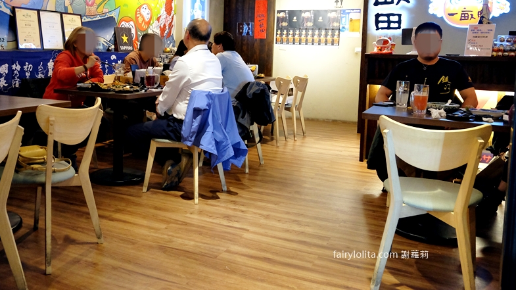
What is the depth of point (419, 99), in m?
2.472
